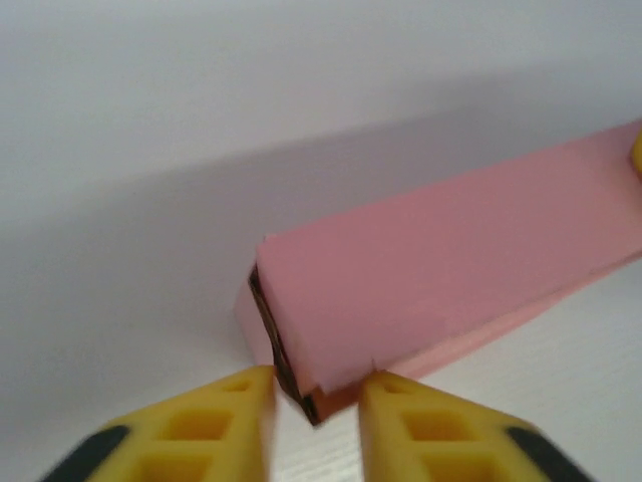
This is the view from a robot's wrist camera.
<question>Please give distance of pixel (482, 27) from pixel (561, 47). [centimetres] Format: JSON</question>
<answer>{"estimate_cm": 6.8}</answer>
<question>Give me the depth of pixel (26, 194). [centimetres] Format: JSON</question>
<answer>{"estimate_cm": 17.1}</answer>
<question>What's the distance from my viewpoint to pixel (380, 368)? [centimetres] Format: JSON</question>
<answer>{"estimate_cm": 8.4}</answer>
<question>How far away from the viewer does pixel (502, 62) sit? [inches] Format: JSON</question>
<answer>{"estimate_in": 10.4}</answer>
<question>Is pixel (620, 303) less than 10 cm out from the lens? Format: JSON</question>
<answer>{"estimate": false}</answer>
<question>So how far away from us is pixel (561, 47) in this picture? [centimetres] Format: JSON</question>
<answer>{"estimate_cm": 28.3}</answer>
